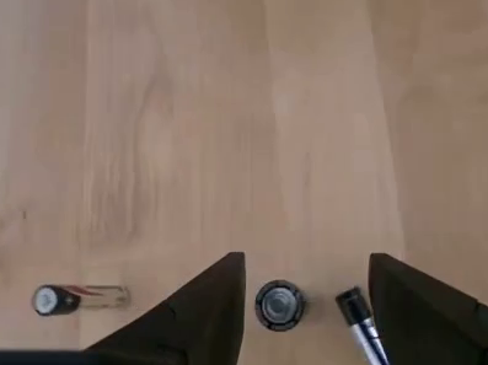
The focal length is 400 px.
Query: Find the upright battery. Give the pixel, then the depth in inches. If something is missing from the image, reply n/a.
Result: (280, 306), 4.3 in
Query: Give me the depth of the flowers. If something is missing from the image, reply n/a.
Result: n/a
